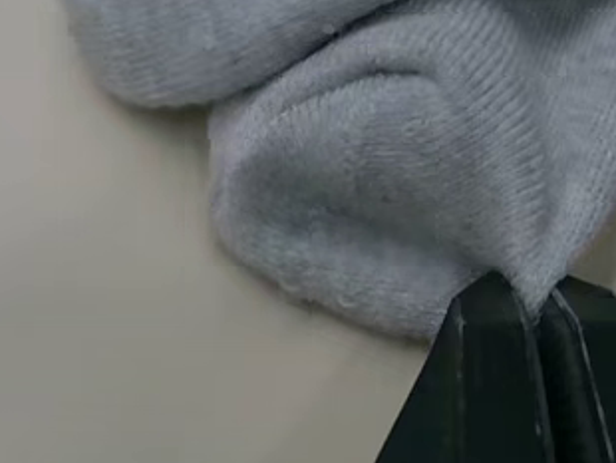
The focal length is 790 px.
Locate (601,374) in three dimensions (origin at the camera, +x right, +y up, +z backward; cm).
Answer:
(2.6, -1.3, -6.6)

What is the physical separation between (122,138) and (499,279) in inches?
2.76

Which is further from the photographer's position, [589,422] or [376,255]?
[376,255]

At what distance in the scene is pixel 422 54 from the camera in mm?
92

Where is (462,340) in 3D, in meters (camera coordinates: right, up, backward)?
(0.015, -0.010, -0.073)

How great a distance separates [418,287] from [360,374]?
0.01 m

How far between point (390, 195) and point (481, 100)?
1.6cm

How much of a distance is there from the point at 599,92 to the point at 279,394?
0.189 feet

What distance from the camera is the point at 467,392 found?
0.07 metres

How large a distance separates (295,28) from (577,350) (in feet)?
0.18

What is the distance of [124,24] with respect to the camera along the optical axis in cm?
11.4

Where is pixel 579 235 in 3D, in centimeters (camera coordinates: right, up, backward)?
(3.2, 0.0, -8.8)

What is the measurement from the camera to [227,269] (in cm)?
11.6

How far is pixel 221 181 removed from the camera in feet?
0.35

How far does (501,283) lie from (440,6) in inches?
1.42

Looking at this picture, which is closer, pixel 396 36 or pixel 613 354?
pixel 613 354

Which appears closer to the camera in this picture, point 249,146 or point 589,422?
point 589,422

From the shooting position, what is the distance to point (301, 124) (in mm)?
96

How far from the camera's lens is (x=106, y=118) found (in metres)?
0.13

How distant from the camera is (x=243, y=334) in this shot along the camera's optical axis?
110mm

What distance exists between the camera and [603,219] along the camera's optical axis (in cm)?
9.0
